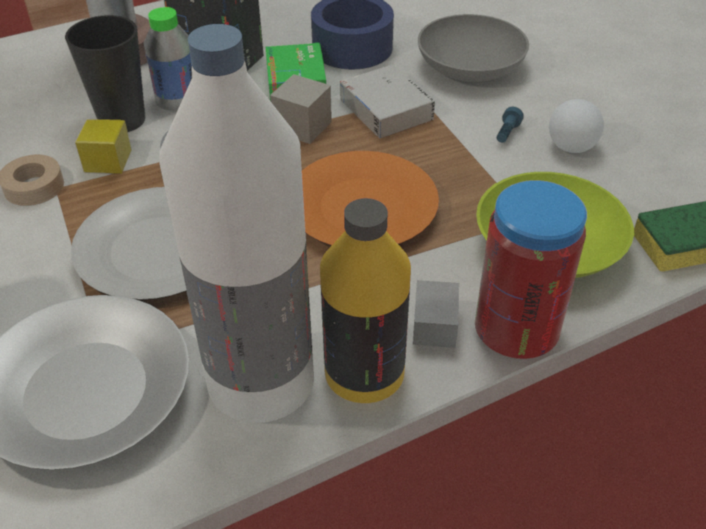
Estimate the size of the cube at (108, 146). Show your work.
Actual size ≈ 5.7 cm
Edges: (75, 145), (130, 147)
Size in the image = sqrt((130 - 75)^2 + (147 - 145)^2) = 55 px
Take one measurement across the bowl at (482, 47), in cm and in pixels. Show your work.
Actual size ≈ 13.2 cm
Edges: (418, 47), (528, 47)
Size in the image = 528 - 418 = 110 px
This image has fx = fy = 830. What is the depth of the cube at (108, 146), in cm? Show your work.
Depth = focal length * actual size / size in the image = 830 * 5.7 / 55 = 86.0 cm
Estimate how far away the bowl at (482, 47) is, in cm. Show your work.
Depth = focal length * actual size / size in the image = 830 * 13.2 / 110 = 99.6 cm
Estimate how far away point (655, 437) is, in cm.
155.9
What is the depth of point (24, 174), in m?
0.864
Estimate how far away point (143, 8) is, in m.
1.133
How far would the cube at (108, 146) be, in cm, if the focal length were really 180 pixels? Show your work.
Depth = focal length * actual size / size in the image = 180 * 5.7 / 55 = 18.7 cm
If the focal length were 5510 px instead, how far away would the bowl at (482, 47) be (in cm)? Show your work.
Depth = focal length * actual size / size in the image = 5510 * 13.2 / 110 = 661.2 cm
